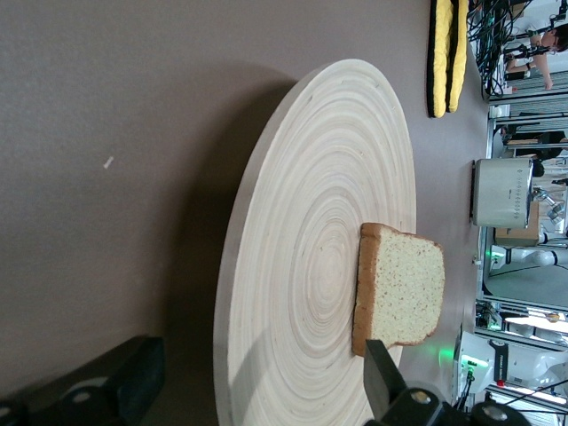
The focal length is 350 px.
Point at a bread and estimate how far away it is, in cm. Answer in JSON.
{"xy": [401, 288], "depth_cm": 32.9}
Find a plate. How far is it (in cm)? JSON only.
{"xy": [302, 240], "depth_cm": 22.8}
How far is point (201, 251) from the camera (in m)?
0.177
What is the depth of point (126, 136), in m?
0.139
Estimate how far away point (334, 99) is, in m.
0.211
